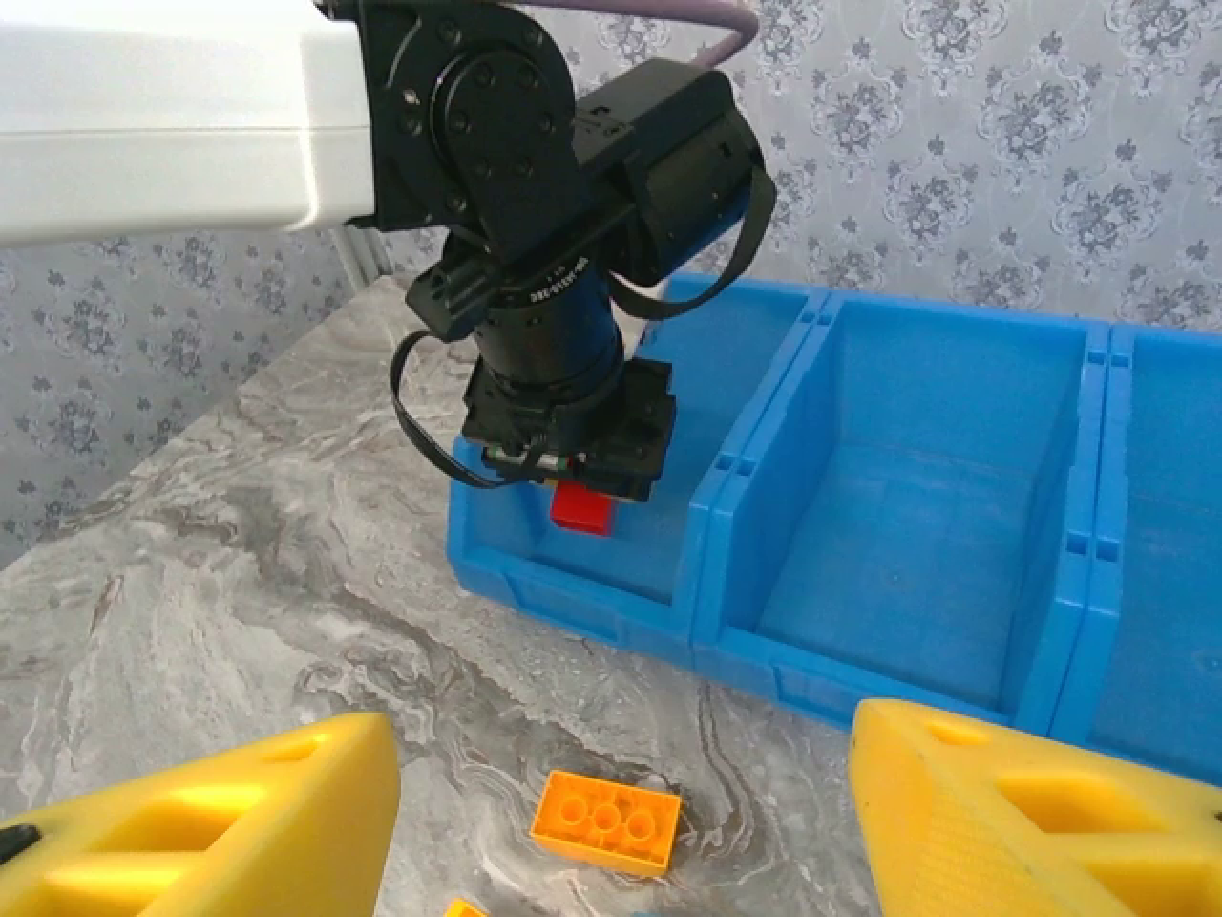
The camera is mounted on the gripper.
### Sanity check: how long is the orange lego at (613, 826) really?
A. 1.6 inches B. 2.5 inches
B.

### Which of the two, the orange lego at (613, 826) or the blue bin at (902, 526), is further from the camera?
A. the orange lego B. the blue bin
B.

